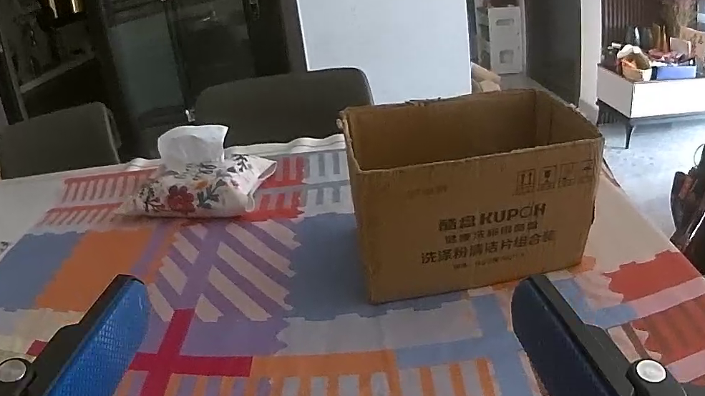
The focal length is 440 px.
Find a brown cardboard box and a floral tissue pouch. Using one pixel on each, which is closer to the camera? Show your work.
Brown cardboard box: pixel (469, 191), depth: about 35.3 cm
Floral tissue pouch: pixel (198, 181), depth: about 59.6 cm
Comparison: 35.3 < 59.6
Closer: brown cardboard box
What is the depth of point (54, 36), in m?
2.872
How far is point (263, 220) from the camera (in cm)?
58.4
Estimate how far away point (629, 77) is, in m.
1.946
